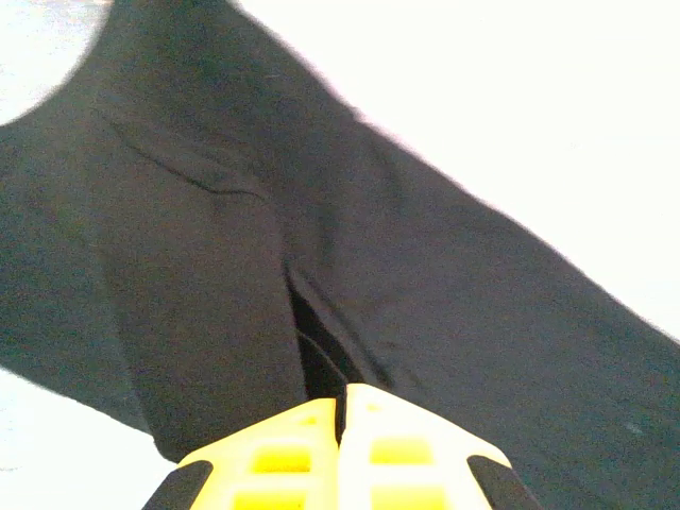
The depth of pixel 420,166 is 12 in.
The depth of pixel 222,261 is 10 in.
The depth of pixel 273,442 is 3 in.
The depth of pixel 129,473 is 10 in.
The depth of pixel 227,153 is 11 in.
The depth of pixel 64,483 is 9 in.
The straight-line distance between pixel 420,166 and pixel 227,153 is 5 in.
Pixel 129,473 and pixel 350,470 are 10 in apart.
